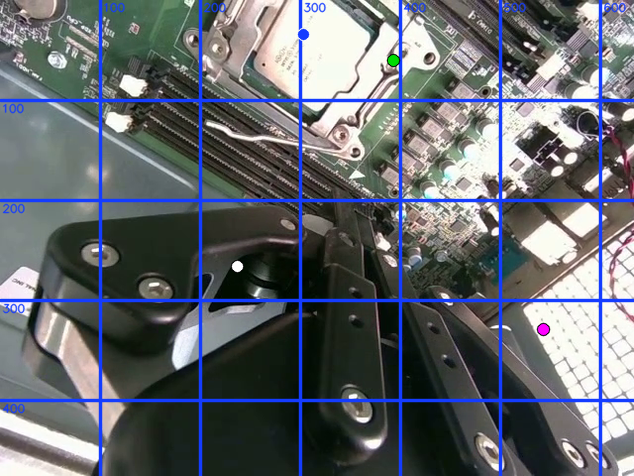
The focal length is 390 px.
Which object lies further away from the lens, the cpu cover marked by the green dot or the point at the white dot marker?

cpu cover marked by the green dot

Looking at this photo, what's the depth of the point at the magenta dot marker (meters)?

0.191

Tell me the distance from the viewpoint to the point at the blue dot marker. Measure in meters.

0.171

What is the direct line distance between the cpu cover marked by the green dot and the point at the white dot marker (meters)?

0.125

